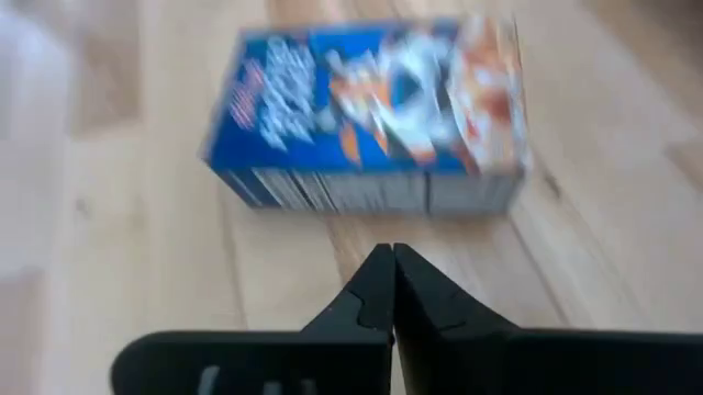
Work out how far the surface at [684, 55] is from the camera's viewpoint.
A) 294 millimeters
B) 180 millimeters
B
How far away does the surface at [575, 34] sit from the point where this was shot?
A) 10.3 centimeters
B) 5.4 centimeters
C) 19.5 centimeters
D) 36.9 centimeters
C
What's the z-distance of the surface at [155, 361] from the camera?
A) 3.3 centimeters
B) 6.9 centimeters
A
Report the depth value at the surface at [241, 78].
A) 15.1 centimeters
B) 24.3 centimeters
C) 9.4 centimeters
A
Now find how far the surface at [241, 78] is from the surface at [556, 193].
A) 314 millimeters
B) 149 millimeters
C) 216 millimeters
B
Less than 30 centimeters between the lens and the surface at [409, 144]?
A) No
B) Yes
B
